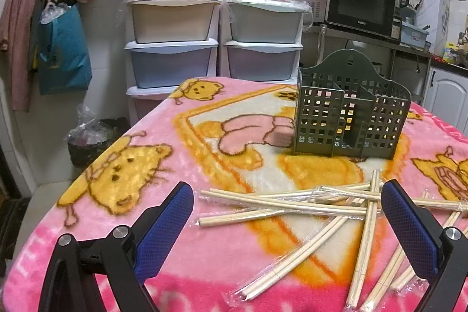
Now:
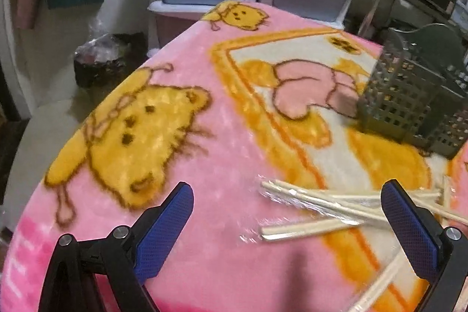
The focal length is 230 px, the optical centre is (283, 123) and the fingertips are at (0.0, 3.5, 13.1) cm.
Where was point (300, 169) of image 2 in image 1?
[234, 184]
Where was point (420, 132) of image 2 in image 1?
[347, 143]
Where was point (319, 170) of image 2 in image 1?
[249, 184]
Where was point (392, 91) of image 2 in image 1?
[305, 115]
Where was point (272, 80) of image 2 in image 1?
[220, 132]
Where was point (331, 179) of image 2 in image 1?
[259, 188]
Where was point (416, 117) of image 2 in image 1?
[335, 131]
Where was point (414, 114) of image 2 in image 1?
[332, 129]
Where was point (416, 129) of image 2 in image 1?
[341, 141]
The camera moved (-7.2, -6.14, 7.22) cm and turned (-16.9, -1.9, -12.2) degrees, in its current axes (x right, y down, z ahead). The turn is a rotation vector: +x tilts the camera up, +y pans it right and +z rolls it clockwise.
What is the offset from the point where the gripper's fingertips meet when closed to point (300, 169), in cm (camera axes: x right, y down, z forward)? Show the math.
In image 1: (234, 184)
Lens distortion: small
Without the rotation = (234, 184) rotated by (16.9, 1.9, 12.2) degrees = (239, 105)
Shift in y = 105 - 169 = -64 px
Pixels from centre = 105 - 123 = -18 px
Depth = (focal length · move down - pixels from centre · move ahead) / shift = (230 · (-6.14) - (-18) · 7.22) / (-64) = (-1412.2 - (-129.96)) / (-64) = -1282.24 / (-64) = 20.0 cm
Right of the camera = (x - centre x) · depth / focal length = (300 - 283) · 20.0 / 230 = 1.5 cm
Down from the camera = (y - centre y) · depth / focal length = (169 - 123) · 20.0 / 230 = 4.0 cm
Offset = (right, down, depth) - fingertips = (1.5, 4.0, 20.0) - (0.0, 3.5, 13.1) = (1.5, 0.5, 6.9) cm
Would the fingertips close on that exact spot? no
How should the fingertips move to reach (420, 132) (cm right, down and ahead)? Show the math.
In image 1: (347, 143)
Lens distortion: too large to triangulate
Depth ≈ 27.2 cm
Right of the camera ≈ 18.7 cm
Down from the camera ≈ 1.2 cm
Offset = (right, down, depth) - fingertips = (18.7, 1.2, 27.2) - (0.0, 3.5, 13.1) = (18.7, -2.3, 14.1) cm
Would the fingertips close on that exact spot? no
